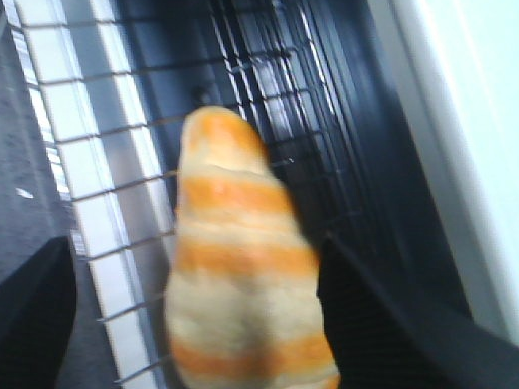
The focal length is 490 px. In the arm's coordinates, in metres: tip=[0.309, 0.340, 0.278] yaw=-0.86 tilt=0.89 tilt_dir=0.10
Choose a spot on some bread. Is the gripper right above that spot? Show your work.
Bread: at (242, 306)
Where the gripper would land: (47, 293)
Error right in the picture ~ 0.045 m
Error up in the picture ~ -0.009 m
Picture right, in the arm's axes = (cos(yaw), sin(yaw)) = (cos(-0.86), sin(-0.86)) = (0.652, -0.758)
Picture up, in the arm's axes = (-sin(yaw), cos(yaw)) = (0.758, 0.652)
Move = error right * picture right + error up * picture up = 0.045 * (0.652, -0.758) + (-0.009) * (0.758, 0.652) = (0.023, -0.040) m
New position = tip + move = (0.309, 0.340) + (0.023, -0.040) = (0.332, 0.300) m
Length of the move = sqrt(0.023**2 + (-0.040)**2) = 0.046 m
Lined up (within 0.02 m)? 0.046 >= 0.02, so no
